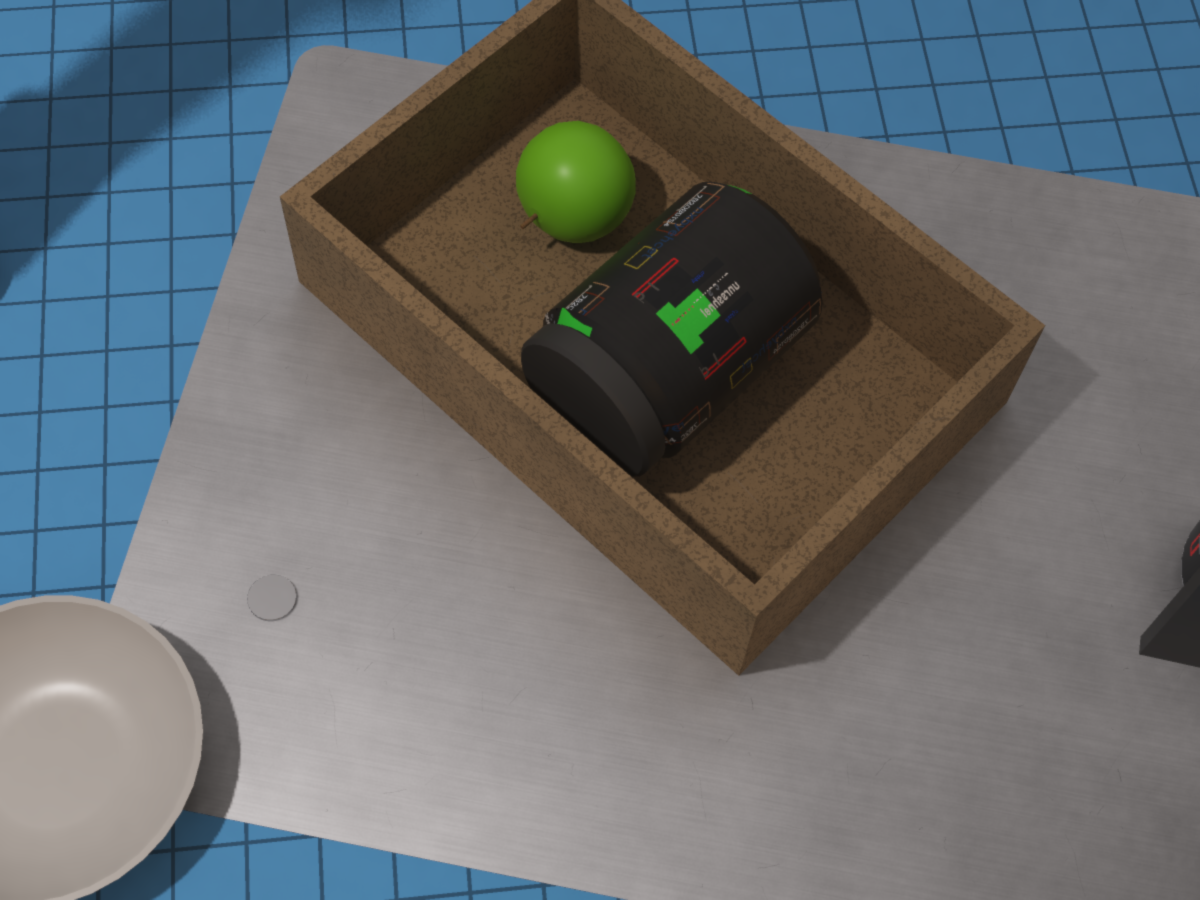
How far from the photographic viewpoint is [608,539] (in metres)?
0.816

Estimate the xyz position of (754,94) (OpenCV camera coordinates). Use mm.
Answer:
(84, -193, 961)

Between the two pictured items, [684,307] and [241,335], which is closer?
[684,307]

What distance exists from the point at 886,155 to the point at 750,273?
18.0 cm

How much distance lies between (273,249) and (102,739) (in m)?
0.266

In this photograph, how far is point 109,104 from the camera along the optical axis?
0.945m

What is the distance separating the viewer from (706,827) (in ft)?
2.556

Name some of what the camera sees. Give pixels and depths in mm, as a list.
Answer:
- coin [272, 597]: 819 mm

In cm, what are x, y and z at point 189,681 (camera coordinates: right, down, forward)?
(-17.8, 10.0, 76.7)

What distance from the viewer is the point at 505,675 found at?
0.808 m

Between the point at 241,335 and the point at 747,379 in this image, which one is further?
the point at 241,335

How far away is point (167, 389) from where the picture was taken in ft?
2.852

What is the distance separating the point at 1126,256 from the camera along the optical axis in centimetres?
92.0

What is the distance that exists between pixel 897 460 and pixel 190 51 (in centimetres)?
45.6

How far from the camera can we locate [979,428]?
867mm

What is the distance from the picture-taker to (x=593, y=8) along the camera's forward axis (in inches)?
35.25

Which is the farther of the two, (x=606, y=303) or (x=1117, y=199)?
(x=1117, y=199)
